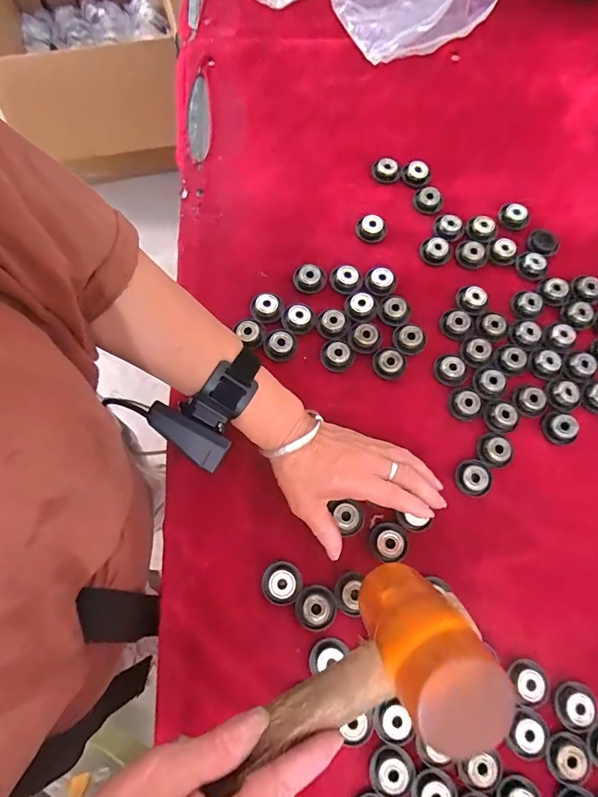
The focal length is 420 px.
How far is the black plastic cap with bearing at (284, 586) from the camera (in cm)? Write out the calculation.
Edges: (281, 561), (281, 606)
True span ≈ 3.8 cm
Apparent span = 606 - 561 = 45 px
Distance from the camera = focal length · true span / apparent span = 420 · 3.8 / 45 = 35.5 cm
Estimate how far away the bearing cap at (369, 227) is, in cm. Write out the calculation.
Edges: (355, 229), (386, 229)
True span ≈ 3.3 cm
Apparent span = 386 - 355 = 31 px
Distance from the camera = focal length · true span / apparent span = 420 · 3.3 / 31 = 44.7 cm
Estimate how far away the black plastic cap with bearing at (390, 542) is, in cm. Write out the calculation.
Edges: (388, 522), (388, 562)
True span ≈ 3.5 cm
Apparent span = 562 - 522 = 40 px
Distance from the camera = focal length · true span / apparent span = 420 · 3.5 / 40 = 36.8 cm
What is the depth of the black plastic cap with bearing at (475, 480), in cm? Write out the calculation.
Edges: (454, 478), (491, 478)
True span ≈ 3.4 cm
Apparent span = 491 - 454 = 37 px
Distance from the camera = focal length · true span / apparent span = 420 · 3.4 / 37 = 38.6 cm
